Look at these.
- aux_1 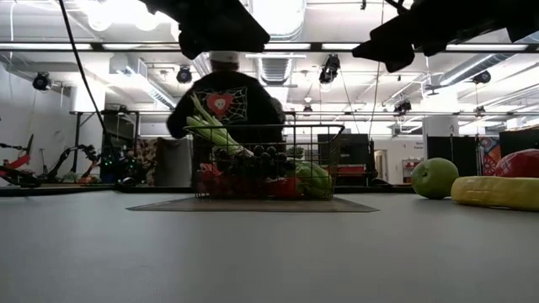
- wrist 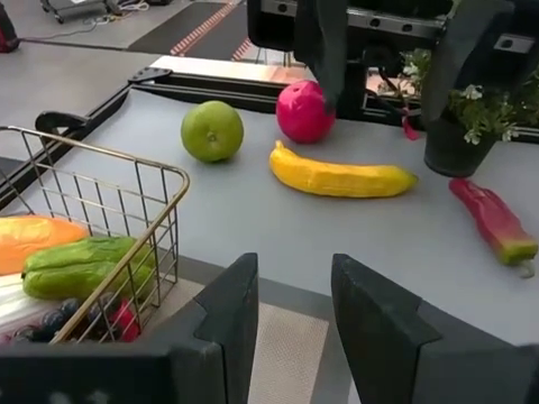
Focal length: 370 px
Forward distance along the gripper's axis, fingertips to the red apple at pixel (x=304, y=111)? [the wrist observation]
Around 390 millimeters forward.
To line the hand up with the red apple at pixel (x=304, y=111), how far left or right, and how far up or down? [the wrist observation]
Shift 43 millimeters to the right and 9 millimeters up.
